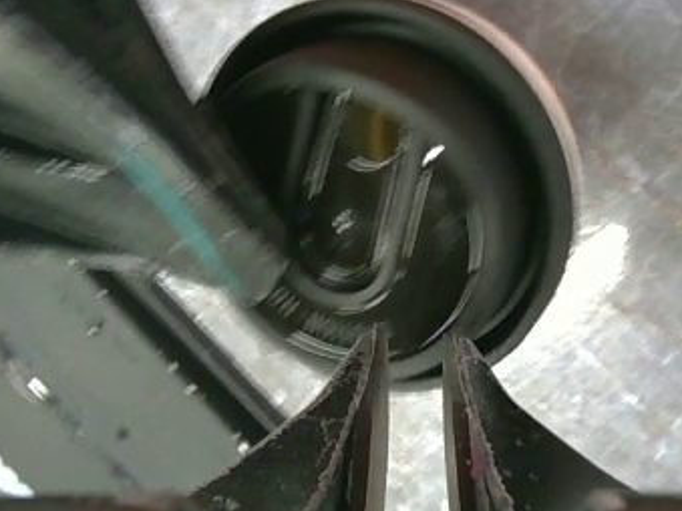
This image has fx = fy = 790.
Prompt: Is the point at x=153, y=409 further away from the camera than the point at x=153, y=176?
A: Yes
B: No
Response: A

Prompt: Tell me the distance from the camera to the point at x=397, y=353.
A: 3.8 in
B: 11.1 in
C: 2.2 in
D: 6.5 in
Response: D

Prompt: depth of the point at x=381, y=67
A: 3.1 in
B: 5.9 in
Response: B

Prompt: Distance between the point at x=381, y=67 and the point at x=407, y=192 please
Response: 1.0 in

